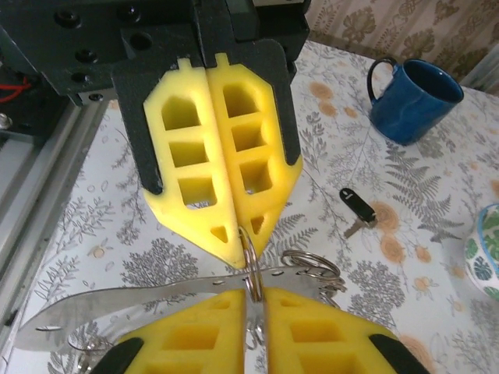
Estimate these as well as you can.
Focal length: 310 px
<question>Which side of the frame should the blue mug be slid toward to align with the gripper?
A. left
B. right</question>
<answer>A. left</answer>
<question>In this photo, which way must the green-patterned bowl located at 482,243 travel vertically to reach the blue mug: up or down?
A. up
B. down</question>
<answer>A. up</answer>
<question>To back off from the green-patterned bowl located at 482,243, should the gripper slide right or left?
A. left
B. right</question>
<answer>A. left</answer>
